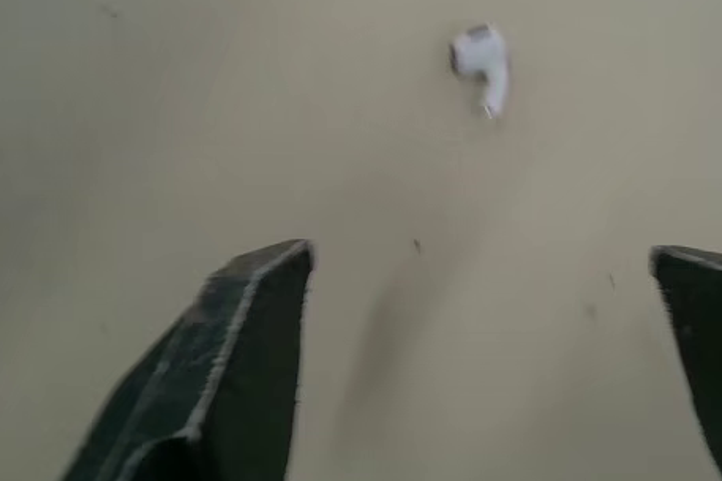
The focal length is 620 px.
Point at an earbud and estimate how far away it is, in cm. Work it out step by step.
Pixel: (481, 62)
Opposite edges: (464, 34), (507, 93)
Size in pixels = sqrt((507 - 464)^2 + (93 - 34)^2) = 73 px
Real size: about 2.1 cm
Distance = focal length * real size / size in pixels = 620 * 2.1 / 73 = 17.8 cm
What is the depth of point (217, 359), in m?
0.064
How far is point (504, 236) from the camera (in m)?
0.148
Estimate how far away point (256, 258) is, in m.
0.087
